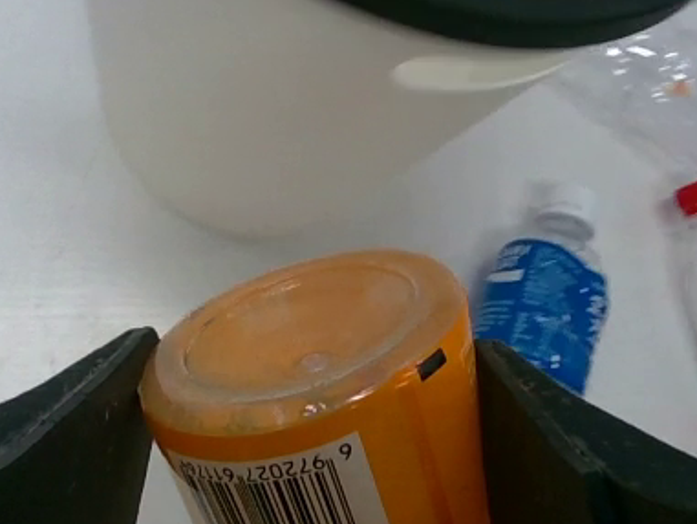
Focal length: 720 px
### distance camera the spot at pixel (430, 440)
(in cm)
About 11.3 cm.

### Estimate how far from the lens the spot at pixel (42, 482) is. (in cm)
About 9.1 cm.

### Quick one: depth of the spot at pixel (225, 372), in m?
About 0.125 m.

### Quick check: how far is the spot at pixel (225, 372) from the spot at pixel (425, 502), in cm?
About 4.0 cm.

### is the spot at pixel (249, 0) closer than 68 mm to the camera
No.

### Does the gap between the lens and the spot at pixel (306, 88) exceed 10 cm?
Yes.

